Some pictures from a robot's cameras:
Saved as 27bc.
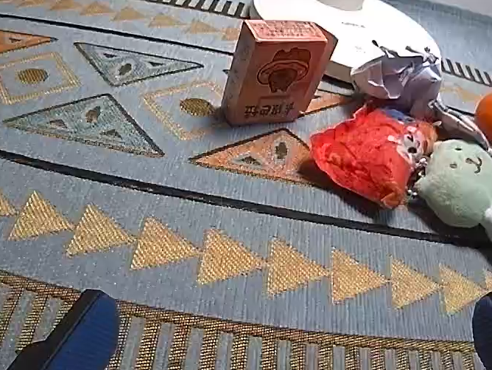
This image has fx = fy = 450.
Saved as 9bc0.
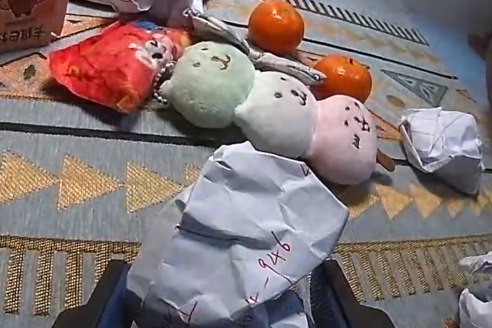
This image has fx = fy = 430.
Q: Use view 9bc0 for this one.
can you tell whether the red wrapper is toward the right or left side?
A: Left.
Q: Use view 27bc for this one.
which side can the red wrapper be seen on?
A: Right.
